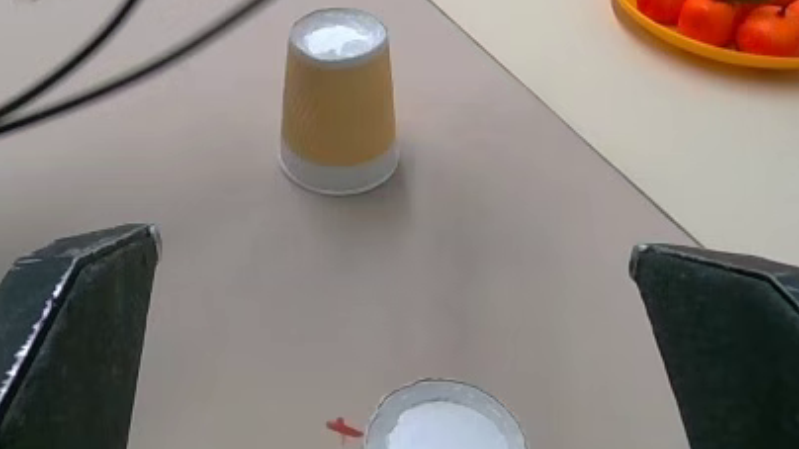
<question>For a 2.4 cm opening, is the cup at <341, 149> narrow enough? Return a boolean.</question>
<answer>False</answer>
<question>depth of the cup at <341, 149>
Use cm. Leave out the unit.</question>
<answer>41.7</answer>
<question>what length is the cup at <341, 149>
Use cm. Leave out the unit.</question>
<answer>10.0</answer>
